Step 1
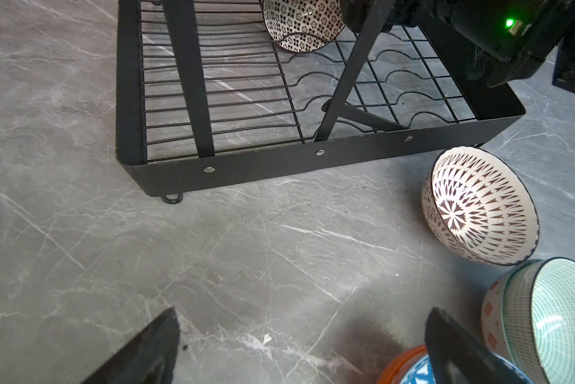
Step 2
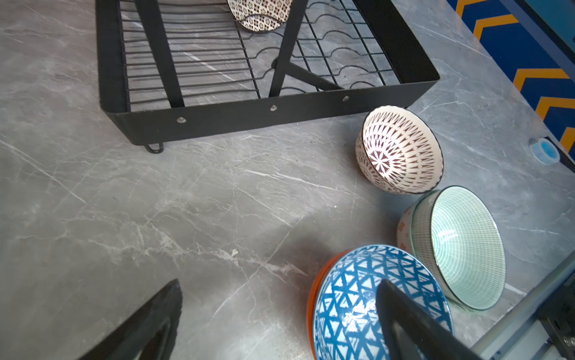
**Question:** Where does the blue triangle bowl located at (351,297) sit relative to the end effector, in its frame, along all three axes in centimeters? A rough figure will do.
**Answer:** right by 7 centimeters, down by 11 centimeters and forward by 7 centimeters

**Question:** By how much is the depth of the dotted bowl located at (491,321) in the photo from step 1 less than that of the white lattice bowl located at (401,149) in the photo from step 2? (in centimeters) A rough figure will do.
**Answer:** 8 centimeters

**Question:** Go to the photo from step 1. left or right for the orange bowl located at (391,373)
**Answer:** right

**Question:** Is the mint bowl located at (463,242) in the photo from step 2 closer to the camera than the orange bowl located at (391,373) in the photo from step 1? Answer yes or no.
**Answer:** no

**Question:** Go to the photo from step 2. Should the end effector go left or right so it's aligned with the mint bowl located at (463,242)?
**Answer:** right

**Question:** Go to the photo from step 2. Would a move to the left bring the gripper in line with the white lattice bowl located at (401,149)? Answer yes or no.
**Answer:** no

